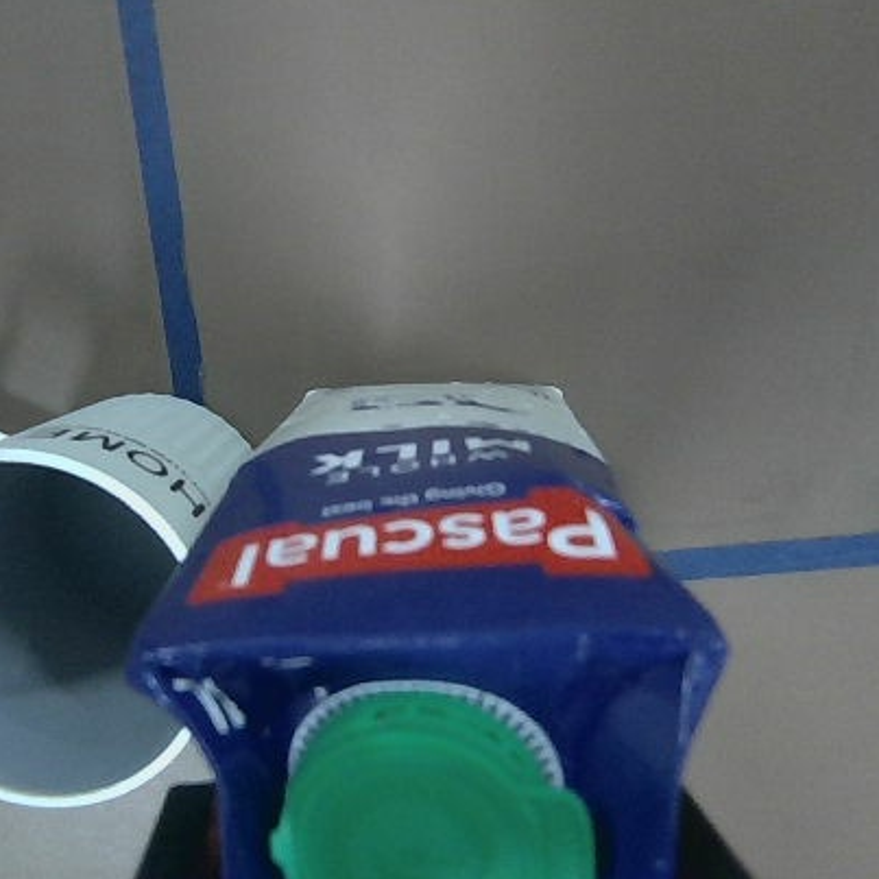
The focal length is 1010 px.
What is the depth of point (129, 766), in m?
0.230
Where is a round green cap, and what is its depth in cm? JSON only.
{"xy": [426, 845], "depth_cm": 11.1}
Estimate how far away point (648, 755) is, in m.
0.115
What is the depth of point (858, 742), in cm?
30.6
